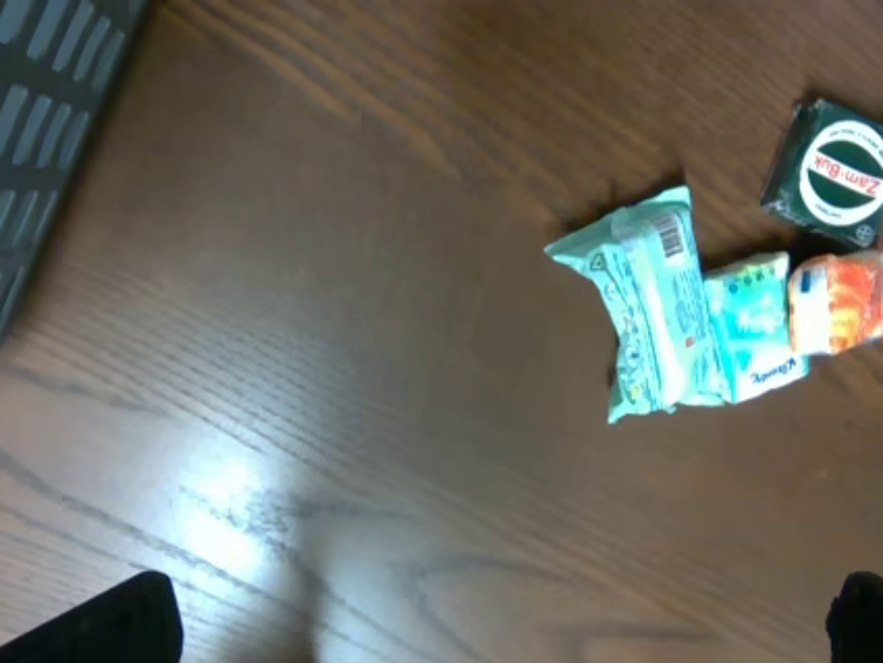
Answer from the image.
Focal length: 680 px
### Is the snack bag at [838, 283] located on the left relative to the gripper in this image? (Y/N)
N

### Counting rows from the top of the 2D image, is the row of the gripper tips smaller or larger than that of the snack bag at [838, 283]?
larger

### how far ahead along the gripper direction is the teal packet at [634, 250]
approximately 270 millimeters

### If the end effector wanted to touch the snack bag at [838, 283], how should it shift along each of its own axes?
178 millimeters right / 40 millimeters down / 268 millimeters forward

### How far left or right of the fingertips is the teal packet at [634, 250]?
70 millimeters right

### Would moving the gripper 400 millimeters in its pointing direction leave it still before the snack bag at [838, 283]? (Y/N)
N

